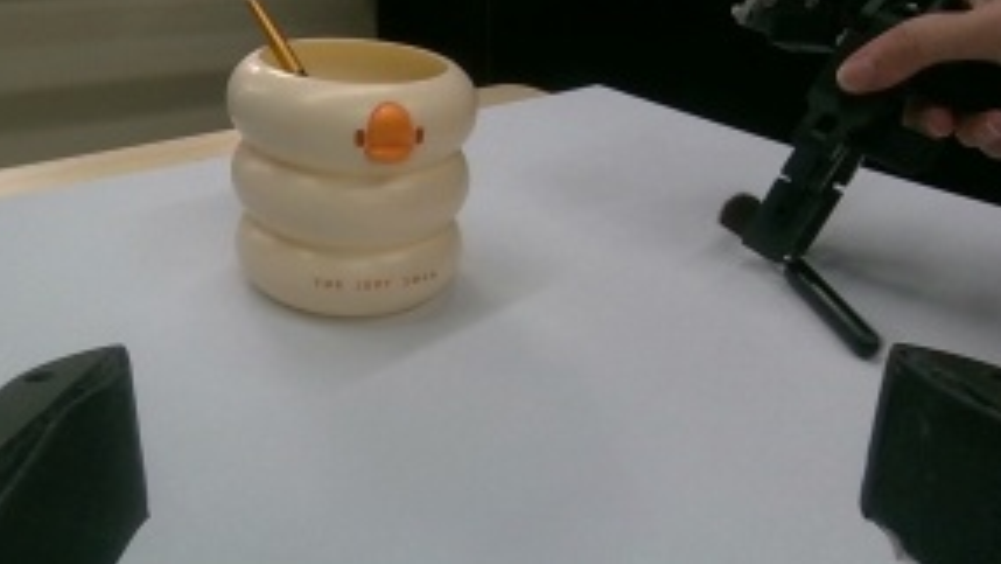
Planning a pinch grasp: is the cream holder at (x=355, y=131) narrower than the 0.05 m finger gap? nope
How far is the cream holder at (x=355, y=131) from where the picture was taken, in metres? It's about 0.274 m away.
